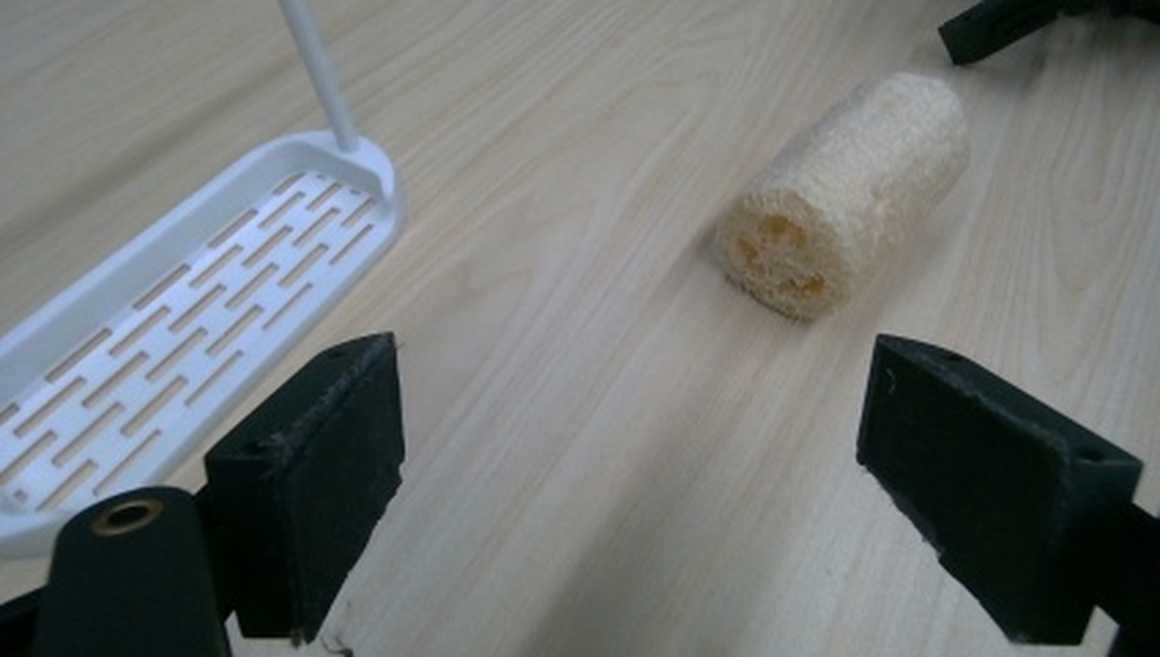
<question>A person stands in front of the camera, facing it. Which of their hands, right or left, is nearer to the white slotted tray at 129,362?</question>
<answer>Right</answer>
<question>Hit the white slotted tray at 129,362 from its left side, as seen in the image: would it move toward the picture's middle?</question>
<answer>Yes</answer>
